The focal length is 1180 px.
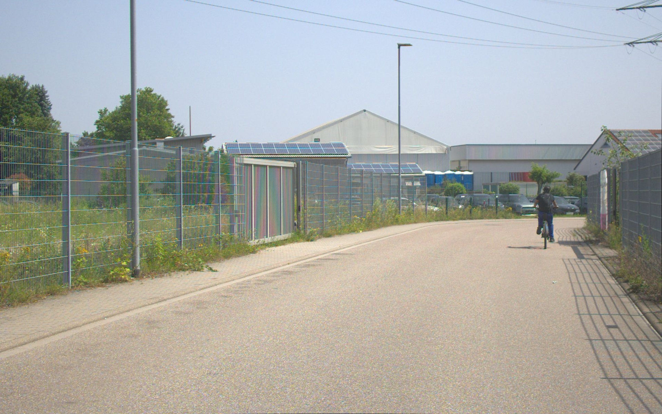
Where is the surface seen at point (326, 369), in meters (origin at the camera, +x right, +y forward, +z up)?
(-0.02, 9.82, -1.38)

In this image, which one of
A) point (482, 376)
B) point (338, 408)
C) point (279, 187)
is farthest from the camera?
point (279, 187)

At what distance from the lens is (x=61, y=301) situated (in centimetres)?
1435

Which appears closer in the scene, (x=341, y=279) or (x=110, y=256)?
(x=110, y=256)

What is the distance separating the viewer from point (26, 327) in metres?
12.0

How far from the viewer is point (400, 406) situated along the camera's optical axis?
321 inches

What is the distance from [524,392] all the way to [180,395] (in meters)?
2.57

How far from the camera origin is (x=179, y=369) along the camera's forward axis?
31.9ft

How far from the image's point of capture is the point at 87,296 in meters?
15.0

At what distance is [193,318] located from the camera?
1320cm

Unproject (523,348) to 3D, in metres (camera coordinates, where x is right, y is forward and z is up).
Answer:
(1.85, 11.26, -1.38)

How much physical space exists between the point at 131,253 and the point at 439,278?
16.3 feet

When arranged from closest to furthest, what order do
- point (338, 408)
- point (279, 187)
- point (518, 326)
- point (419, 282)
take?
point (338, 408), point (518, 326), point (419, 282), point (279, 187)

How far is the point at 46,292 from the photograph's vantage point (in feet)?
48.0

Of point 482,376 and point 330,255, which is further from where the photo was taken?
point 330,255

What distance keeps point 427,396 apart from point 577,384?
137cm

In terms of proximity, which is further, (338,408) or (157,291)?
(157,291)

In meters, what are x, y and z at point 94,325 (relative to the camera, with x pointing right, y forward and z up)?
(-2.47, 12.47, -1.28)

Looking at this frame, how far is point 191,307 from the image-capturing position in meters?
14.4

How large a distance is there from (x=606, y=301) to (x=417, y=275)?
4.57 meters

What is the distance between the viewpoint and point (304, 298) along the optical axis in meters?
15.8

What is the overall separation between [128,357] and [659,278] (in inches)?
372

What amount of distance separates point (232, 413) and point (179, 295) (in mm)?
7745
